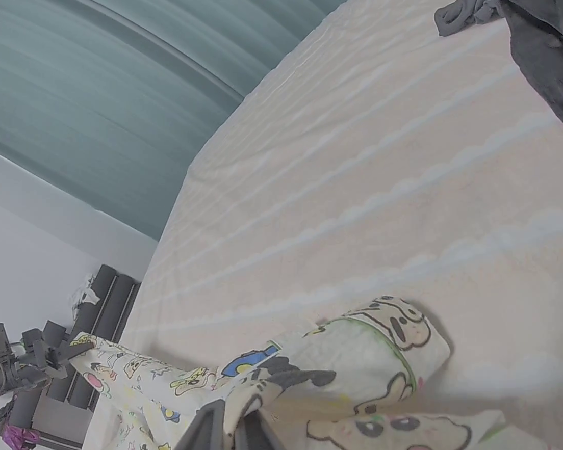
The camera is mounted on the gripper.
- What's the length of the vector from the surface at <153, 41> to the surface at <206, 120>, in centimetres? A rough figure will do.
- About 53 cm, straight-line.
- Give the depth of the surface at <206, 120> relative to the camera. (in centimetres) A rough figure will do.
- Maybe 150 cm.
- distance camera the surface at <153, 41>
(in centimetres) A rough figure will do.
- Maybe 112 cm.
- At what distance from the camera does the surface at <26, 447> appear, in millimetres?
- About 875 mm.
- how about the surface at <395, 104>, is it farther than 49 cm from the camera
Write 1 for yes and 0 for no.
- 0
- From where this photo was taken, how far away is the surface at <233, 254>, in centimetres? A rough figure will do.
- 40 cm.
